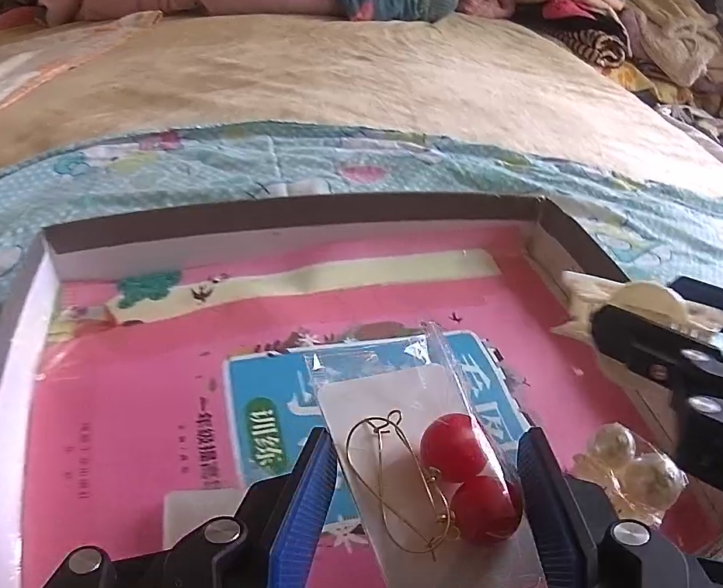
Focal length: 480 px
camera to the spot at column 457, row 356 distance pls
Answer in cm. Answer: 21.9 centimeters, roughly.
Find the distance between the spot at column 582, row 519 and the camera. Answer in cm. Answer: About 7.5 centimeters.
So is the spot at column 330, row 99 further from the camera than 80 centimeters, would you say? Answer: No
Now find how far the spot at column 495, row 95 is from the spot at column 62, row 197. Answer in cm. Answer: I get 52.9 centimeters.
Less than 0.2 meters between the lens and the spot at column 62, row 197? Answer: No
